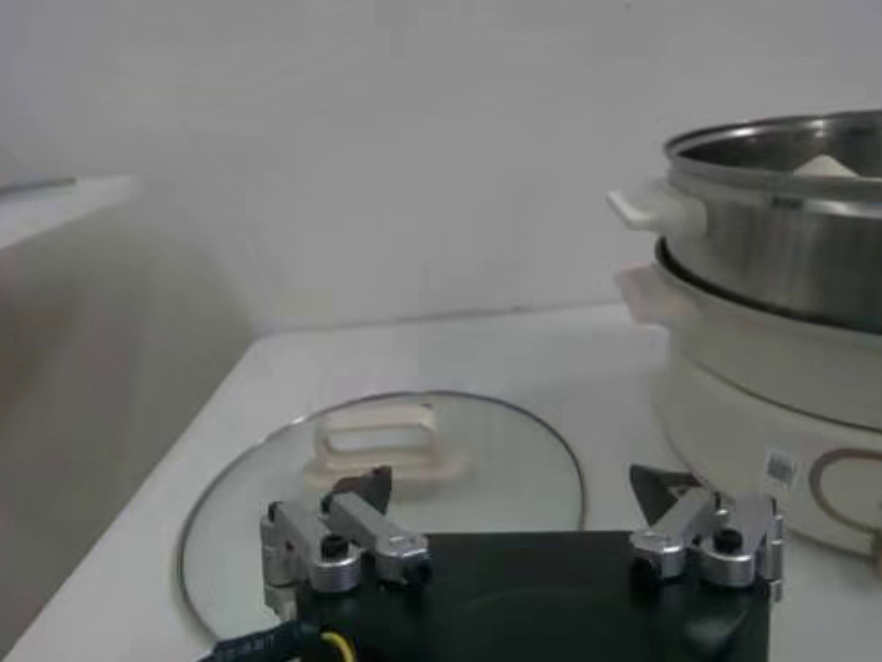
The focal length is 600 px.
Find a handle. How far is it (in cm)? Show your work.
Position in the image: (653, 208)
Opposite edges: (614, 209), (704, 209)
Span in pixels = 704 - 614 = 90 px
Real span ≈ 5.5 cm
Distance = focal length * real span / span in pixels = 600 * 5.5 / 90 = 36.7 cm
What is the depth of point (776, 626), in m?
0.311
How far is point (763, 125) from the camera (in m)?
0.474
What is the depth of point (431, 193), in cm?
67.7
